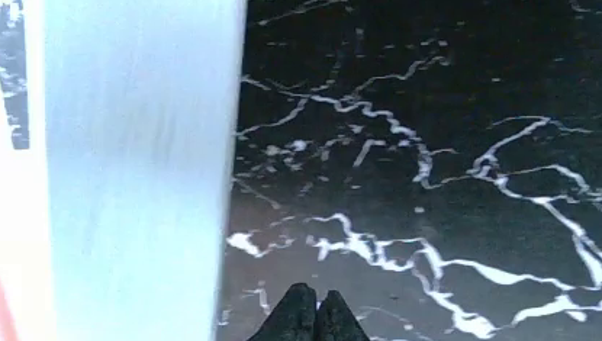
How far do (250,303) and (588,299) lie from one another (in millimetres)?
216

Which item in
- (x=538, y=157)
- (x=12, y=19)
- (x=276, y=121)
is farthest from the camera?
(x=12, y=19)

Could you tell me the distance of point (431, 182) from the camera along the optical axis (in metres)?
0.28

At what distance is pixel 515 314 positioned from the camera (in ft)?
0.86

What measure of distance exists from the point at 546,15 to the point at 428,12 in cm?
5.3

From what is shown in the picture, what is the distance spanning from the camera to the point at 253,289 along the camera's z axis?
390 mm

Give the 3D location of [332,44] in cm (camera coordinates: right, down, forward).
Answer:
(1.6, -6.1, 31.5)

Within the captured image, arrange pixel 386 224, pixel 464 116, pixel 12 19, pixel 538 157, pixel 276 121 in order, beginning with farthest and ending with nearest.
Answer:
pixel 12 19 → pixel 276 121 → pixel 386 224 → pixel 464 116 → pixel 538 157

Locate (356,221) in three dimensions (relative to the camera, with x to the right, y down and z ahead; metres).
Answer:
(0.028, 0.026, 0.320)

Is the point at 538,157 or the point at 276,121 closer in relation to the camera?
the point at 538,157

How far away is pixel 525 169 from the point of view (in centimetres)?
25.0

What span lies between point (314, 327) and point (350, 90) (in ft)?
0.66

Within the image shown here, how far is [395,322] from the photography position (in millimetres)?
311

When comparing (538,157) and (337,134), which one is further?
(337,134)

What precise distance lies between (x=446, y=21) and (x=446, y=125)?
0.04 m

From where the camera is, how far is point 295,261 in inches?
14.09

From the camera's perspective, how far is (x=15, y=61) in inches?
23.32

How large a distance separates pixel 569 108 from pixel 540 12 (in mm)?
38

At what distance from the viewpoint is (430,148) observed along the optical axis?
0.926ft

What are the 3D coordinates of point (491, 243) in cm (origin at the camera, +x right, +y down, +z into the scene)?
(8.2, 3.1, 26.6)

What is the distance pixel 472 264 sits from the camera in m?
0.27

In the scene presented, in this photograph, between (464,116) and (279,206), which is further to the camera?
(279,206)

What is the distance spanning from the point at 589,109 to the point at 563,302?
77 mm
